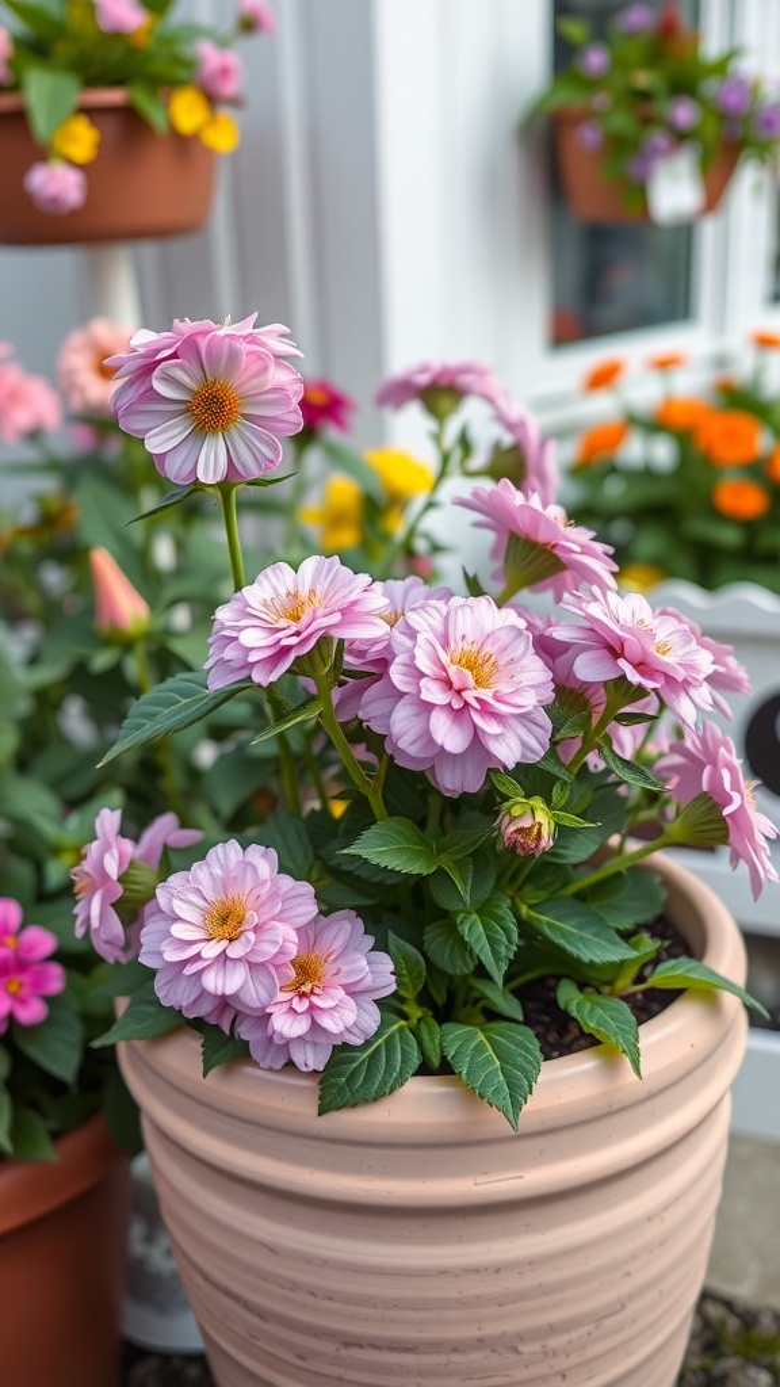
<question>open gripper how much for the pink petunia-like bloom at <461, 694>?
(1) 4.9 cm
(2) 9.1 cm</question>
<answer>2</answer>
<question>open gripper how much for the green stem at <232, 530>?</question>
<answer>0.6 cm</answer>
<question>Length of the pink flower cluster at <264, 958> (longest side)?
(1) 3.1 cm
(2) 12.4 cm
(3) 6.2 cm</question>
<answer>2</answer>
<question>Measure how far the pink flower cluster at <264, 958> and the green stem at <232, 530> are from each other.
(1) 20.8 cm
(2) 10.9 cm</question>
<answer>1</answer>
